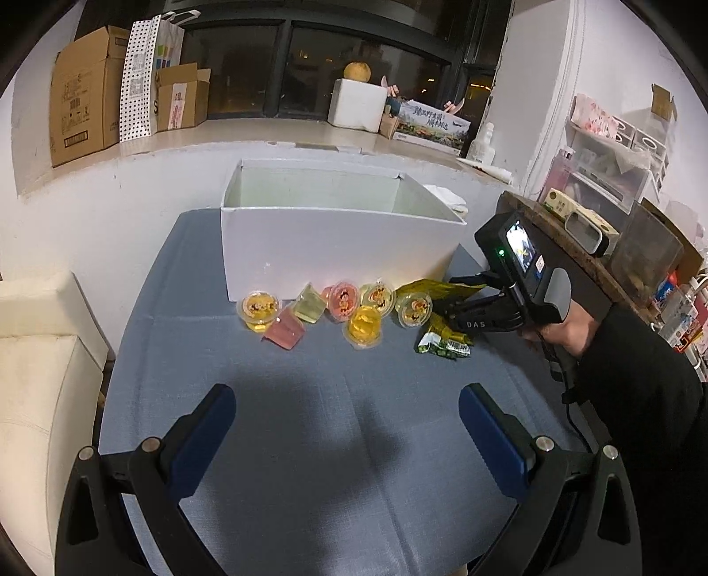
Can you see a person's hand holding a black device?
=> Yes, on the right
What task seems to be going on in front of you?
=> Picking up small snacks from a table
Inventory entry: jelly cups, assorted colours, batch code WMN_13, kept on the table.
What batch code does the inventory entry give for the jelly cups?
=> The batch code for the jelly cups is WMN_13.
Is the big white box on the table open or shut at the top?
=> The big white box is open at the top.
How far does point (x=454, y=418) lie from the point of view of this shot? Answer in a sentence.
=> It's about 24.7 centimetres away.
